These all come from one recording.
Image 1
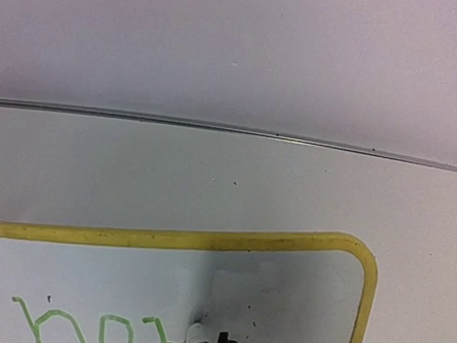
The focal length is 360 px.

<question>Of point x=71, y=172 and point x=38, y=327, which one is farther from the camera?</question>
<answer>Point x=71, y=172.</answer>
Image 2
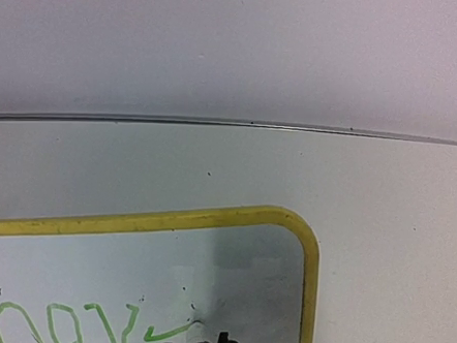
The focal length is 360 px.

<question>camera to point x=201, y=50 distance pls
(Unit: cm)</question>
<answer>~48.5 cm.</answer>
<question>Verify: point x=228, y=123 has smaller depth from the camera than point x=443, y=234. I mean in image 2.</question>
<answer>No.</answer>
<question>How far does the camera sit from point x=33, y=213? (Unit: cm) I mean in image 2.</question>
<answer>~39.9 cm.</answer>
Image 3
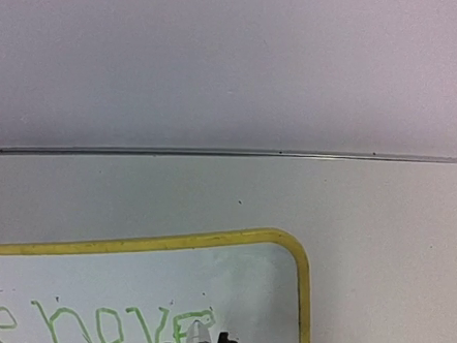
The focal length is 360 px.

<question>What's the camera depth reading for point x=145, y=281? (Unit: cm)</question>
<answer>~17.4 cm.</answer>
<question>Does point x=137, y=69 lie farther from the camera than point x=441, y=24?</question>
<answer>Yes.</answer>
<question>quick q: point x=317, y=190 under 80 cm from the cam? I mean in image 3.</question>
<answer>Yes.</answer>
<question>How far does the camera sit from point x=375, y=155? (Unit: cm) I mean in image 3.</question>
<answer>~54.5 cm.</answer>
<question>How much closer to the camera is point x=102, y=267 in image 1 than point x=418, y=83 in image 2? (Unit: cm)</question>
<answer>33.1 cm.</answer>
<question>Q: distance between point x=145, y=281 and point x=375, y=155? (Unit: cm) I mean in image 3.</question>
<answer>~47.1 cm.</answer>
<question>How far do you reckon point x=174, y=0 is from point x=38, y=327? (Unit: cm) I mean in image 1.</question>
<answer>~43.8 cm.</answer>
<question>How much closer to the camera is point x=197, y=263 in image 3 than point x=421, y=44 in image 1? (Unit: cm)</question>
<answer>24.2 cm.</answer>
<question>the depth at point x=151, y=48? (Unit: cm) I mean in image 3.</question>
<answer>~52.5 cm.</answer>
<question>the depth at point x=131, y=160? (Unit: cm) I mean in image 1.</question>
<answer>~47.2 cm.</answer>
